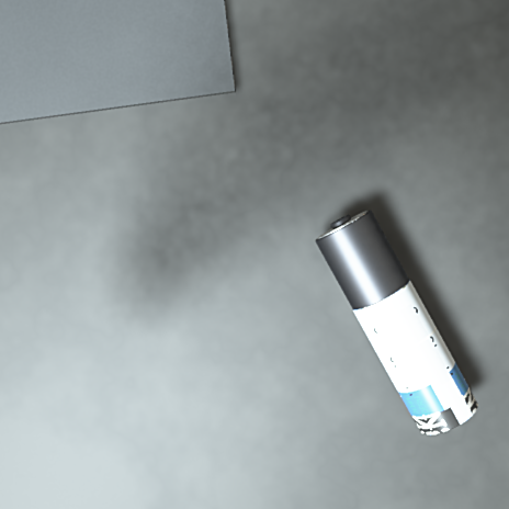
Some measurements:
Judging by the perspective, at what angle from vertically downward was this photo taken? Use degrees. 7
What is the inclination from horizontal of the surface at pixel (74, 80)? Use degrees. 0
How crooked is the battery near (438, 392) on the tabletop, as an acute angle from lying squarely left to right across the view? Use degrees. 61
